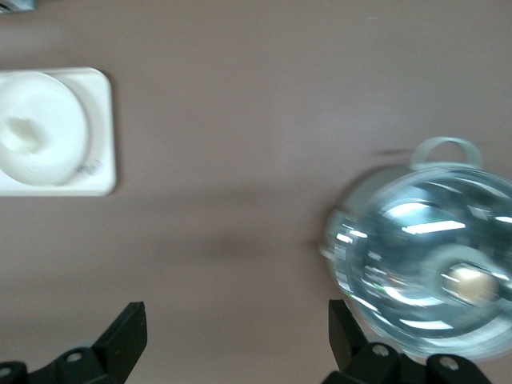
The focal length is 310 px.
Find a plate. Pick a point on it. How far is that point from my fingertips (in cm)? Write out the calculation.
Where the fingertips would meet: pixel (237, 306), depth ≈ 16.4 cm
Plate: pixel (43, 119), depth ≈ 55.4 cm
Ahead = object depth − fingertip depth = 55.4 − 16.4 = 39.0 cm
Right of the fingertips ≈ -37.7 cm
Down from the fingertips ≈ -19.3 cm
Distance = √(ahead² + right² + down²) = √(39.0² + (-37.7)² + (-19.3)²) = 57.6 cm
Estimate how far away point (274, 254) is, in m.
0.53
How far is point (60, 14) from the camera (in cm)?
53.3
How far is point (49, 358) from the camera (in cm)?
61.3
